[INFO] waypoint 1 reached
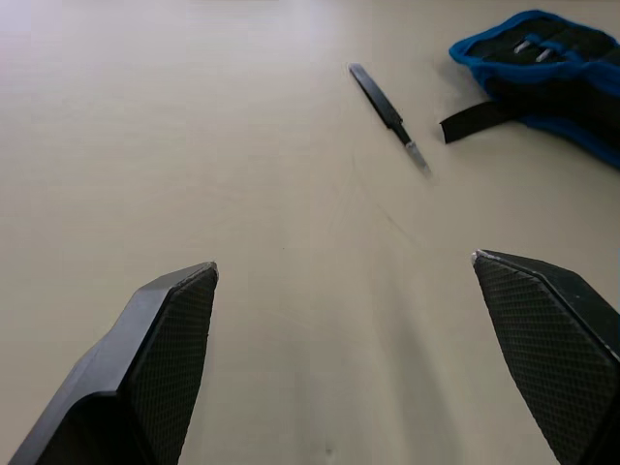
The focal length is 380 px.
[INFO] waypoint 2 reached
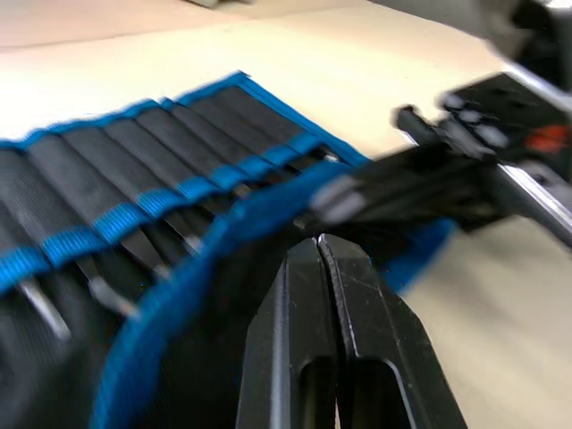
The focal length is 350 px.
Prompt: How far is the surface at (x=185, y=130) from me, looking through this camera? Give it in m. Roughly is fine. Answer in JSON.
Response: {"result_m": 0.19}

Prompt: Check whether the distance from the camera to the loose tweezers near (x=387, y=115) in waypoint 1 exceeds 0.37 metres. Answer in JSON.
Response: {"result": false}

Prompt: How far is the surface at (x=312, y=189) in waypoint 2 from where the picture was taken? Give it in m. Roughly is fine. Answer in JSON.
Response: {"result_m": 0.16}

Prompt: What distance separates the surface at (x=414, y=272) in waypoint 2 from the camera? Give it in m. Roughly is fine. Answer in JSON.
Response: {"result_m": 0.15}

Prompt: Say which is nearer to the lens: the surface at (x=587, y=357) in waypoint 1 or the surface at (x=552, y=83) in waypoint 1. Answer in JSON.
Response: {"result": "surface at (x=587, y=357) in waypoint 1"}

